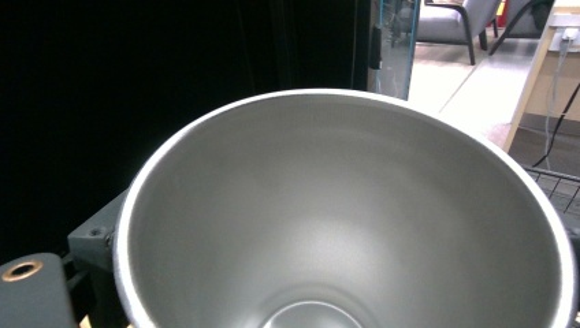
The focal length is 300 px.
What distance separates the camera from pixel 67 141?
0.830 metres

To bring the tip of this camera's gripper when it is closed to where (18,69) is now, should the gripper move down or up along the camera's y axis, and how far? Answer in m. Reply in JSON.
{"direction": "up", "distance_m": 0.233}

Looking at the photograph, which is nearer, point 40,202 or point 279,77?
point 40,202

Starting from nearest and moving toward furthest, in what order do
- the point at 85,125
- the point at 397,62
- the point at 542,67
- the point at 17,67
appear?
the point at 17,67 < the point at 85,125 < the point at 542,67 < the point at 397,62

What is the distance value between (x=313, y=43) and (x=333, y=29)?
0.383 ft

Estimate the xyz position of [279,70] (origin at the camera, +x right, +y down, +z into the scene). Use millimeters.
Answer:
(-47, -451, 1435)

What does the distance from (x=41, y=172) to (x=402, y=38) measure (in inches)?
65.97

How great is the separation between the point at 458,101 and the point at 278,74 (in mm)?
1339

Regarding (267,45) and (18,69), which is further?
(267,45)

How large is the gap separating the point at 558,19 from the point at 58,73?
1.672 meters

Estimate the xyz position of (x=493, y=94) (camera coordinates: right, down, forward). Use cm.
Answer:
(141.2, -47.7, 204.6)

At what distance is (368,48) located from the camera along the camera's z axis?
1.296m

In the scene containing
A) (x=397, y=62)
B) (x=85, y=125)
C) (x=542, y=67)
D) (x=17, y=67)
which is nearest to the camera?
(x=17, y=67)

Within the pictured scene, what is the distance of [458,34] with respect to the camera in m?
2.735

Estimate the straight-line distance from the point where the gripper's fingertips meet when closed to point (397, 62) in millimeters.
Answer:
1731

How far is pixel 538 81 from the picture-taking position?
1.250 meters

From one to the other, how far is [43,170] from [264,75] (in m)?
0.935

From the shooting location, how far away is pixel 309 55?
1.429m

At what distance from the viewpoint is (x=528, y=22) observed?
8.970 feet

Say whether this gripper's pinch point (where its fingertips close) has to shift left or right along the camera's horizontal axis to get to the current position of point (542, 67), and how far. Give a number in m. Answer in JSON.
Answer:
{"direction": "right", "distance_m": 1.031}

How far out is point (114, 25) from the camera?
836mm

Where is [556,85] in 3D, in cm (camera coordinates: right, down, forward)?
(109.9, -32.3, 121.8)

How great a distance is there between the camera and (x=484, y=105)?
192.8 centimetres

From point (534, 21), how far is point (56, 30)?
3.577m

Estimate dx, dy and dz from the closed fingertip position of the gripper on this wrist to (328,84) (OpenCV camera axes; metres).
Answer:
(0.184, -0.396, 1.339)

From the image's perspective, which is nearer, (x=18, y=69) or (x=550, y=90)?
(x=18, y=69)

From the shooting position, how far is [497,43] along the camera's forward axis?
2841 mm
